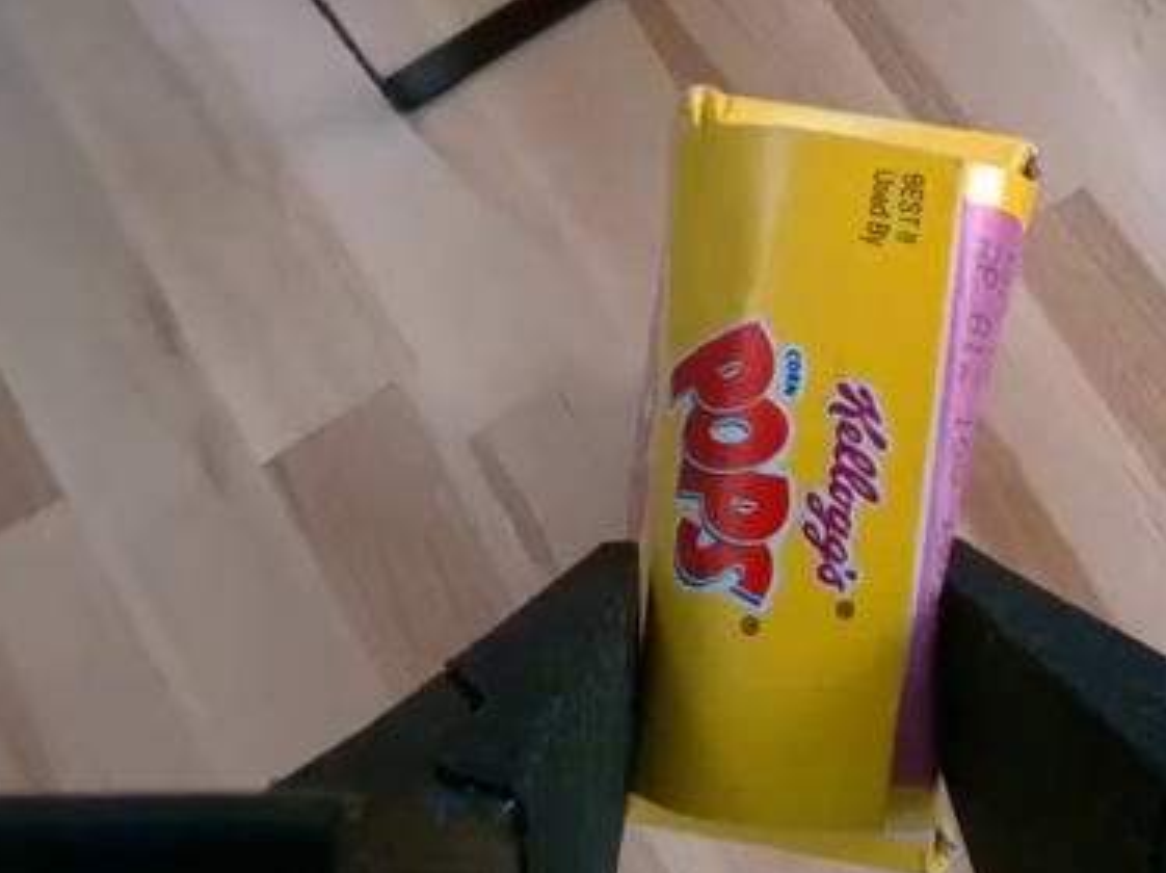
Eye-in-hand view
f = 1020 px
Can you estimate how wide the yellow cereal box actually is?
My estimate is 3.0 cm.
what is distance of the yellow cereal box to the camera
I'd estimate 9.5 cm.
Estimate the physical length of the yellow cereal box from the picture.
That's around 6.8 cm.
